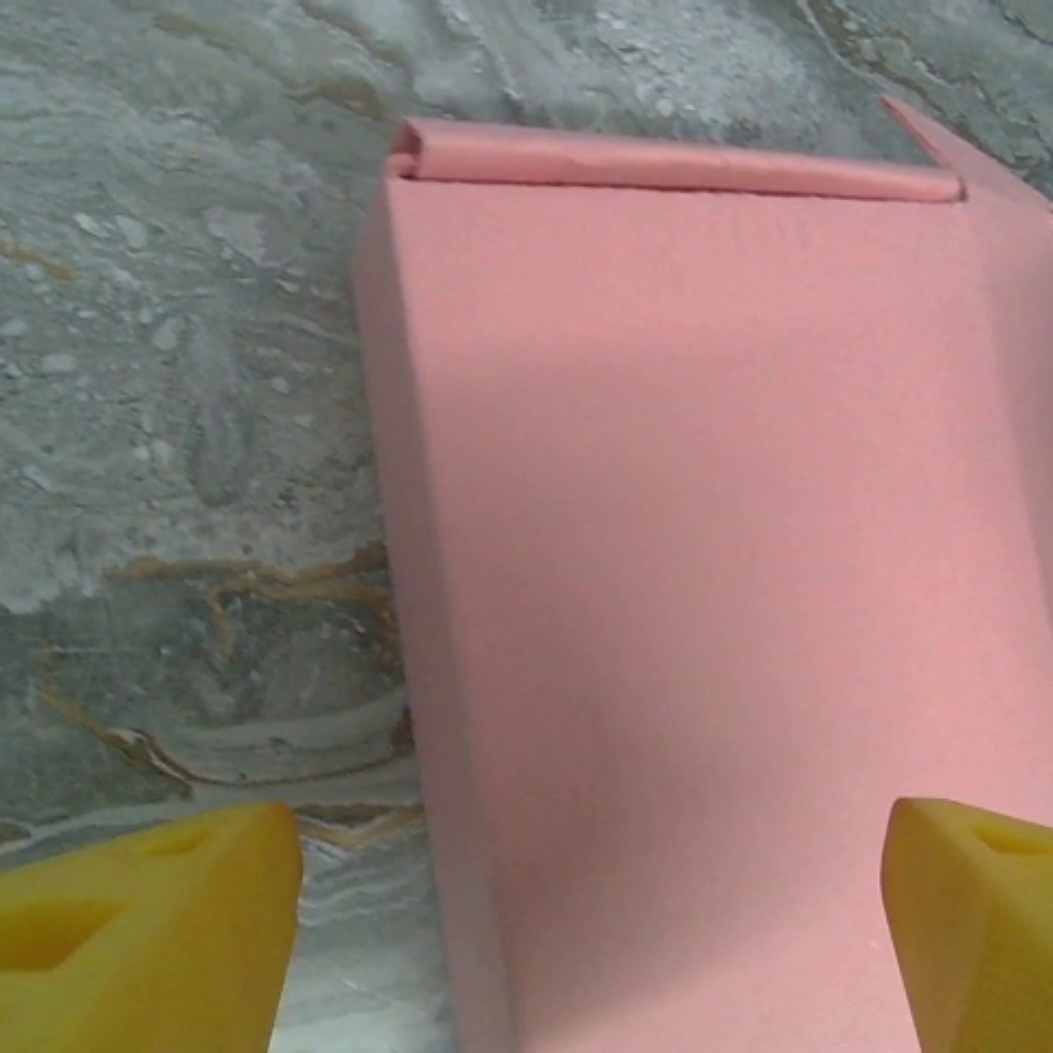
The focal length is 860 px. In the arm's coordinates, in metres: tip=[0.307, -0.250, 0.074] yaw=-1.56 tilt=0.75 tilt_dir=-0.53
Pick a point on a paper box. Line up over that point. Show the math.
Paper box: at (757, 569)
Going straight down, the gripper lands at: (529, 827)
Gap right in the picture ≈ 0.034 m
Gap up in the picture ≈ 0.035 m
Picture right, in the arm's axes = (cos(yaw), sin(yaw)) = (cos(-1.56), sin(-1.56)) = (0.011, -1.000)
Picture up, in the arm's axes = (-sin(yaw), cos(yaw)) = (1.000, 0.011)
Move = gap right * picture right + gap up * picture up = 0.034 * (0.011, -1.000) + 0.035 * (1.000, 0.011) = (0.035, -0.034) m
Target = tip + move = (0.307, -0.250) + (0.035, -0.034) = (0.342, -0.284) m
Length of the move = sqrt(0.035^2 + (-0.034)^2) = 0.049 m
Lined up already (within 0.02 m)? 0.049 >= 0.02, so no
